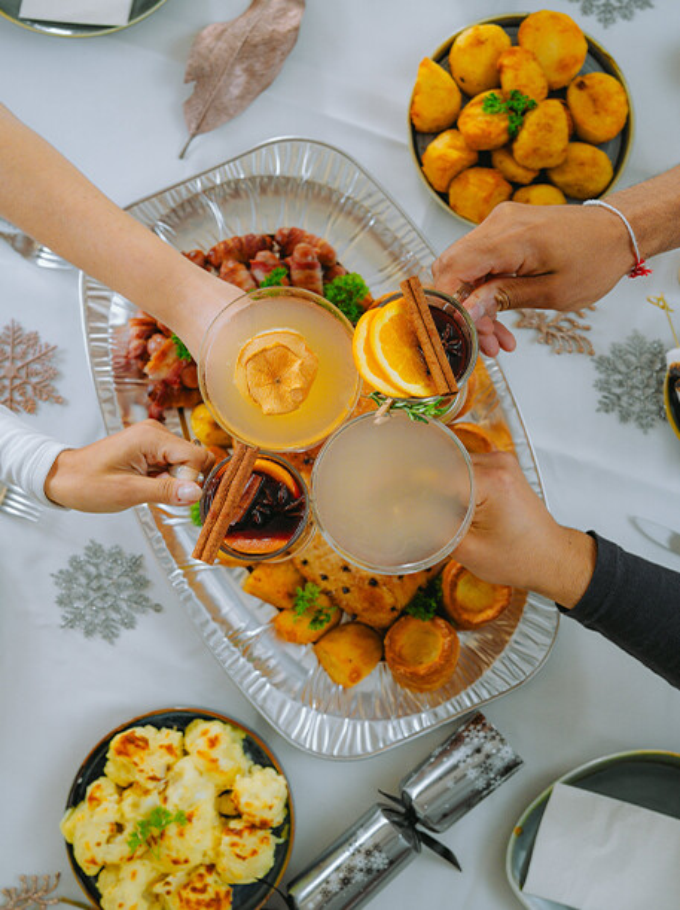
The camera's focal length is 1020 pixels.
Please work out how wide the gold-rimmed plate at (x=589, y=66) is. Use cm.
about 17.9 cm
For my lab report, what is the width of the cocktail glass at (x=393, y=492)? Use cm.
about 10.2 cm
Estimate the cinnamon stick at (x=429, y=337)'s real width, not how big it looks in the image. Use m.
about 0.012 m
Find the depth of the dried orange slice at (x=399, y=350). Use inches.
about 23.8 in
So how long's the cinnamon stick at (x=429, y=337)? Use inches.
about 2.8 in
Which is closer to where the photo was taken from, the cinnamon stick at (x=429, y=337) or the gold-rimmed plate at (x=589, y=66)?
the cinnamon stick
